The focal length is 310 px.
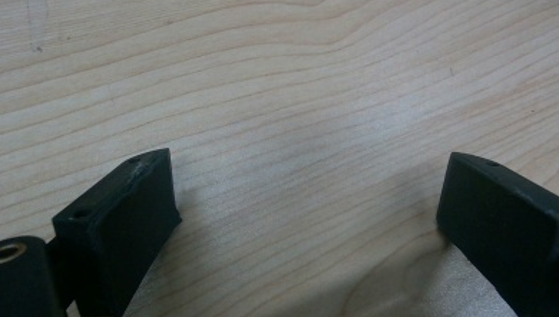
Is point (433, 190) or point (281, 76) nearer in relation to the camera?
point (433, 190)

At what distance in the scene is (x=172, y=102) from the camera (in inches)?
4.71

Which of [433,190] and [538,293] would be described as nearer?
[538,293]

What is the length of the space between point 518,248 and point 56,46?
6.84 inches

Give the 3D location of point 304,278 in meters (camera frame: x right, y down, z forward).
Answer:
(0.007, 0.036, 0.092)

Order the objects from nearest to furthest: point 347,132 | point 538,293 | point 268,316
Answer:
point 538,293 < point 268,316 < point 347,132

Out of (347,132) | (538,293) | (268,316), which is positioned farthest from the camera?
(347,132)

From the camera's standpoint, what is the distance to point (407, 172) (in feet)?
0.353

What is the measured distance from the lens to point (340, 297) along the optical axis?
90 mm

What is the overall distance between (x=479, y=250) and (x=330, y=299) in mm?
41

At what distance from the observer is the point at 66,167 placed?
4.25 inches

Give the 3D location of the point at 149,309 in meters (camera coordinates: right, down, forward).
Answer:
(-0.037, 0.043, 0.089)

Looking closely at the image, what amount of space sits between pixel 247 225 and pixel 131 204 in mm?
40

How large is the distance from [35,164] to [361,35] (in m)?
0.137

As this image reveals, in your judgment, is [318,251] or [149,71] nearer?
[318,251]

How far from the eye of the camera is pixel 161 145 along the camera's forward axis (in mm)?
112

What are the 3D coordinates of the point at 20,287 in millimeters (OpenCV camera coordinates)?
(-43, 21, 51)

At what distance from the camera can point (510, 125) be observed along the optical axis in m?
0.116

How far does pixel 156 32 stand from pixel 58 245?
0.345ft

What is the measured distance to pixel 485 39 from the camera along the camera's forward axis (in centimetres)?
13.5

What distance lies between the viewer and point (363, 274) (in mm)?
93

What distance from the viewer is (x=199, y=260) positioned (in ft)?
0.311
